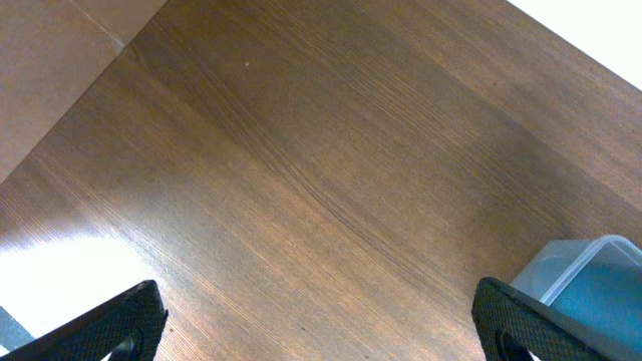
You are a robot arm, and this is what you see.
1. Give me the depth of the point at (610, 59). Round it.
Around 18 in
2. How far away from the viewer does the point at (593, 112) sit? Round it.
Around 18 in
3. If I'm looking through this camera, how far away is the point at (350, 214)? Round it.
Around 18 in
4. What's the camera depth reading for the point at (189, 69)? Round it.
Around 19 in
5. The point at (343, 187) is how far from the camera? Round it.
Around 18 in
6. The point at (593, 112) is how far from the point at (350, 214)? Round it.
Around 15 in
